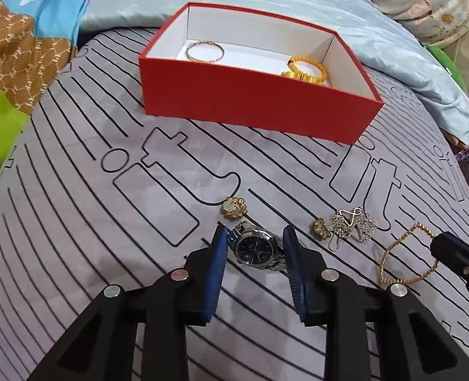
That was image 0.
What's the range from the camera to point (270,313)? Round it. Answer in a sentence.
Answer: Along the camera's viewing axis, point (270,313) is 15 cm out.
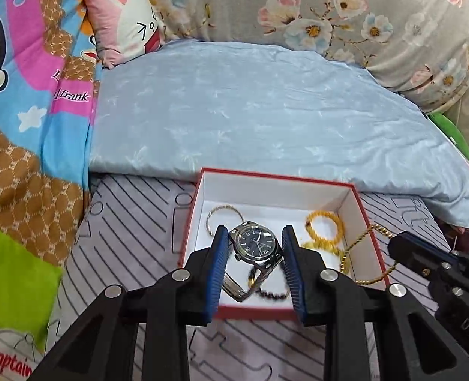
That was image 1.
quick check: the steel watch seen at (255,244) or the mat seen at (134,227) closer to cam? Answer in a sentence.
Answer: Checking the steel watch seen at (255,244) against the mat seen at (134,227), the one with less depth is the steel watch.
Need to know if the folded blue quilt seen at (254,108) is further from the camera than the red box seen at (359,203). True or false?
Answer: true
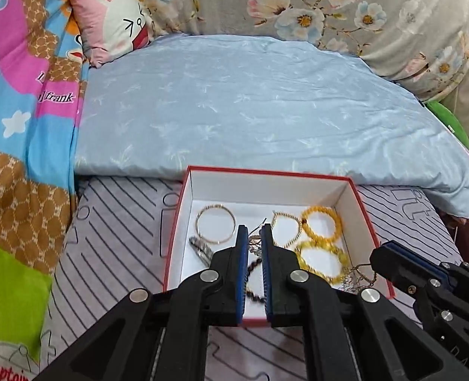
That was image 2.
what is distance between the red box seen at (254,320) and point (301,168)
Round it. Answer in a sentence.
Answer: From the red box seen at (254,320) to point (301,168) it is 25 cm.
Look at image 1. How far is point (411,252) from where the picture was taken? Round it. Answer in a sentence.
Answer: Point (411,252) has a depth from the camera of 11 cm.
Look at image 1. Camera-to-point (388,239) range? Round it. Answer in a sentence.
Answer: Point (388,239) lies at roughly 32 cm from the camera.
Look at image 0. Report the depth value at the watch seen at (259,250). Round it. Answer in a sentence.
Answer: The z-distance from the camera to the watch seen at (259,250) is 12 cm.
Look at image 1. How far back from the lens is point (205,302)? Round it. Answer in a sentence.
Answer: Relative to the camera, point (205,302) sits at a depth of 7 cm.
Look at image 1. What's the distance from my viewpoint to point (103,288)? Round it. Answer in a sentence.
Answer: From where the picture was taken, point (103,288) is about 23 cm away.
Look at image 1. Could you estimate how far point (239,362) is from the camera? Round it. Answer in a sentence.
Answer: The estimated depth of point (239,362) from the camera is 20 cm.
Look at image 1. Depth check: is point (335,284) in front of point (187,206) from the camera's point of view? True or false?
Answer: true
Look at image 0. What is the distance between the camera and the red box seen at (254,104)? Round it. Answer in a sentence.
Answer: The depth at the red box seen at (254,104) is 19 cm.
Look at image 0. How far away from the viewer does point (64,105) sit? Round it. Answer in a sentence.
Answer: The distance from the camera to point (64,105) is 20 cm.
